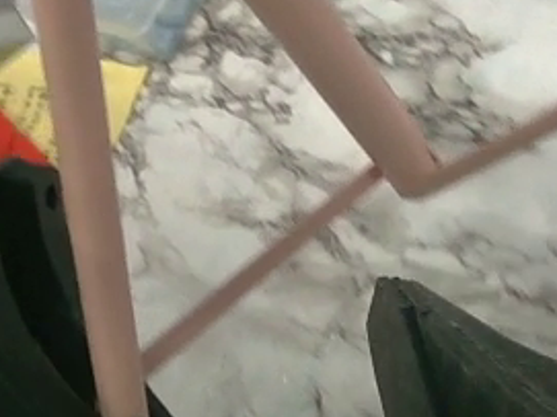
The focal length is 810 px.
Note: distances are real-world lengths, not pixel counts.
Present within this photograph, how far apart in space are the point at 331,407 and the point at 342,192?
0.306 feet

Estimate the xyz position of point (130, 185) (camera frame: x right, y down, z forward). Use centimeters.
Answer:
(-8.3, -1.3, 44.2)

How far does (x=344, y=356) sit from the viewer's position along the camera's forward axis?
34.0cm

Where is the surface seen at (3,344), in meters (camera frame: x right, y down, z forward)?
(-0.071, 0.035, 0.203)

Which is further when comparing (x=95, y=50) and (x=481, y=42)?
(x=481, y=42)

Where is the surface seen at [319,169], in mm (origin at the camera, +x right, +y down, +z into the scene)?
(19, -19, 386)

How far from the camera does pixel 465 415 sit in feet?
0.34

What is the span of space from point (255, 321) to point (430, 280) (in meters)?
0.08

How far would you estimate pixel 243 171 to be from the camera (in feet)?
1.34

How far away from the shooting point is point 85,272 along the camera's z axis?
0.19 metres

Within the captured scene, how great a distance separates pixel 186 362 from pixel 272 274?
0.06 meters

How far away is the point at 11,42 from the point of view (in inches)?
7.52

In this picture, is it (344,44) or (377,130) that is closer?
(344,44)

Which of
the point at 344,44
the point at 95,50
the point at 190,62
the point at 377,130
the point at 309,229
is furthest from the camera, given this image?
the point at 190,62

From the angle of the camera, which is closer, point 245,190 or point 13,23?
point 13,23

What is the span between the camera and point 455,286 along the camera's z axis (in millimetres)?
331

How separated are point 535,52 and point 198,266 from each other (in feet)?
0.60

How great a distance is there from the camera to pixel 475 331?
0.12 meters

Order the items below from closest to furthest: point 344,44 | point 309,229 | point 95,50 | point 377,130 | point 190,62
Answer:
point 95,50
point 344,44
point 377,130
point 309,229
point 190,62

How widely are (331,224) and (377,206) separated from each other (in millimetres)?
22

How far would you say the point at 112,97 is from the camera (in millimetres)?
479

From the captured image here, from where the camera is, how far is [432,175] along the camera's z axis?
288 millimetres

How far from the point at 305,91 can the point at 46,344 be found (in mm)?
214
